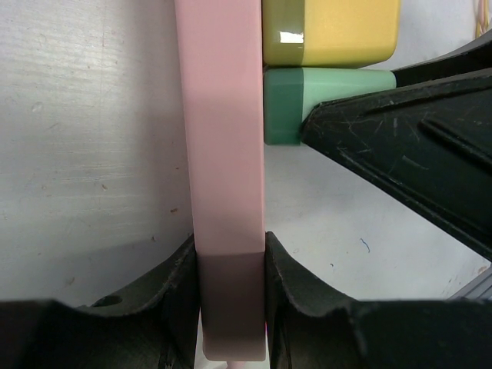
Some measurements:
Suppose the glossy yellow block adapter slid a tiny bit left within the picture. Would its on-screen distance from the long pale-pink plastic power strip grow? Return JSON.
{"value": "no"}

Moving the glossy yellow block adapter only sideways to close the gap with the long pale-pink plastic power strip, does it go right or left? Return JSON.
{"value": "left"}

